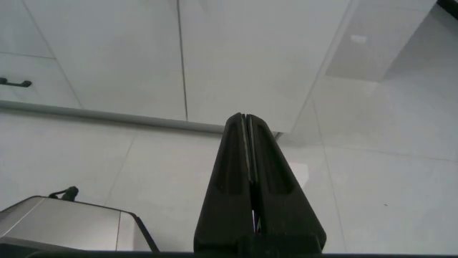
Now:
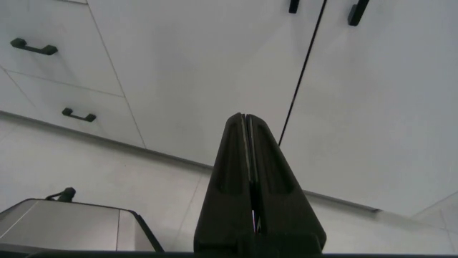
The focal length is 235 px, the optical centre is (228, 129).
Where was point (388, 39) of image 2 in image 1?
out of view
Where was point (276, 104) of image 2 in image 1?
[173, 51]
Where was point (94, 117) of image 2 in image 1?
[29, 83]
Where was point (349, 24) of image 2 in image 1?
out of view
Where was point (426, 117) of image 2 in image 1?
[269, 49]
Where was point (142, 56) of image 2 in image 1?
[61, 18]
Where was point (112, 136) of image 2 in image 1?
[50, 102]
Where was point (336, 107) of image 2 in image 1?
[213, 48]
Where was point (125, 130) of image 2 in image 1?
[61, 93]
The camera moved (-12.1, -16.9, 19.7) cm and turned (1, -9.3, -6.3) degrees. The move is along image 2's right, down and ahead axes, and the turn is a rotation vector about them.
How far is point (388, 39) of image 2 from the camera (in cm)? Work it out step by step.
Same point in image 1: out of view, so can't triangulate
Estimated depth ≈ 33.8 cm
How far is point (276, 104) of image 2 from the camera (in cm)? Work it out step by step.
Same point in image 1: (173, 51)
Lens distortion: small
Corrected for the turn = (173, 51) rotated by (-1, 9.3, 6.3) degrees = (221, 54)
Shift in x = 221 - 276 = -55 px
Pixels from centre = 221 - 228 = -7 px
Depth = (focal length × move right - pixels from centre × move ahead) / shift = (235 × (-12.1) - (-7) × 19.7) / (-55) = (-2843.5 - (-137.9)) / (-55) = -2705.6 / (-55) = 49.2 cm
